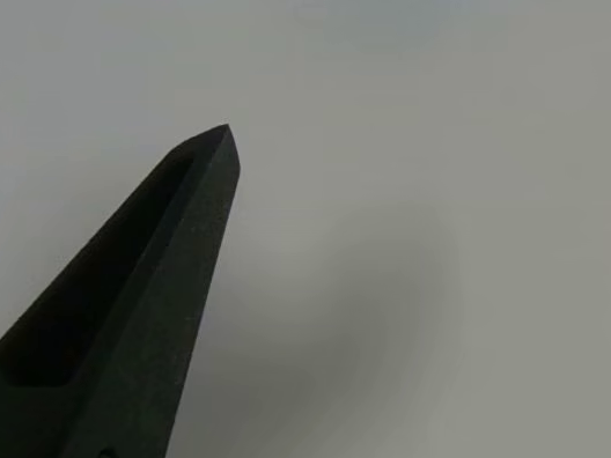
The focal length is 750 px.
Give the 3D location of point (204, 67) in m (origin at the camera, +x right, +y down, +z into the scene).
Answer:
(-0.054, -0.090, 0.428)

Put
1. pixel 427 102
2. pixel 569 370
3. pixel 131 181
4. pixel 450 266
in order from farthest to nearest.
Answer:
pixel 131 181 → pixel 427 102 → pixel 450 266 → pixel 569 370

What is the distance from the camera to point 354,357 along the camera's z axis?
0.348 m

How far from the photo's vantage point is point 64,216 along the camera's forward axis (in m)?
0.426

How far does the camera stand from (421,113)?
376 millimetres

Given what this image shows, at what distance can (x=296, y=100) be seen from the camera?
1.319 ft

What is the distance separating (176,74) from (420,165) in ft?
0.502

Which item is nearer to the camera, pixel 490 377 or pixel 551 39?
pixel 490 377

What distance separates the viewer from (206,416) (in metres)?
0.364

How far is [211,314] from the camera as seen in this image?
0.380 meters

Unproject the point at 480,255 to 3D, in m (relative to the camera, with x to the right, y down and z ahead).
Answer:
(0.082, 0.012, 0.343)

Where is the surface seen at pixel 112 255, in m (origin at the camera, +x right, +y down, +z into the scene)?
(-0.022, 0.003, 0.097)

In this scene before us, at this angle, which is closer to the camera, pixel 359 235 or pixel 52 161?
pixel 359 235

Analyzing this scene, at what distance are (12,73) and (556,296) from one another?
1.106 ft

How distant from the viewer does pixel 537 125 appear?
353mm

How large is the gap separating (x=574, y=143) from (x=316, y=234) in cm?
13.4

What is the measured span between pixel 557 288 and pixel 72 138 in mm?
275

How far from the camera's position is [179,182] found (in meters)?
0.108

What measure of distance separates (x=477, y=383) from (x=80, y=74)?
0.285 m

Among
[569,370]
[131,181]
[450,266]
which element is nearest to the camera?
[569,370]

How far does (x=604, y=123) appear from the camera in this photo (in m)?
0.342

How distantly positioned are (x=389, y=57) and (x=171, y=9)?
138mm
